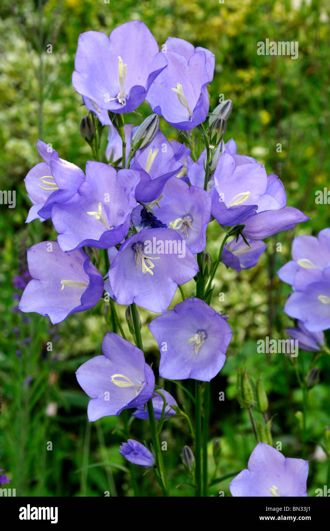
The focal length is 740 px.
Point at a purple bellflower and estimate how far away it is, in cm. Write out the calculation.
Pixel: (117, 67)
Opposite edges: (84, 97), (151, 34)
Apparent span = √((151 − 84)² + (97 − 34)²) = 92 px
Actual span ≈ 5.2 cm
Distance = focal length × actual span / apparent span = 740 × 5.2 / 92 = 41.8 cm
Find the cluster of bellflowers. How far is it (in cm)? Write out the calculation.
Pixel: (153, 237)
Opposite edges: (127, 24), (197, 492)
Apparent span = √((197 − 127)² + (492 − 24)²) = 473 px
Actual span ≈ 26.3 cm
Distance = focal length × actual span / apparent span = 740 × 26.3 / 473 = 41.1 cm
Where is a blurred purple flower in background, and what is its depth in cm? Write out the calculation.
Pixel: (270, 475)
Opposite edges: (229, 483), (308, 472)
Apparent span = √((308 − 229)² + (483 − 472)²) = 80 px
Actual span ≈ 4.4 cm
Distance = focal length × actual span / apparent span = 740 × 4.4 / 80 = 40.7 cm
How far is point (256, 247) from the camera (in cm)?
47.2
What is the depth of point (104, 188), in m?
0.39
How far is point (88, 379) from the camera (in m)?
0.41
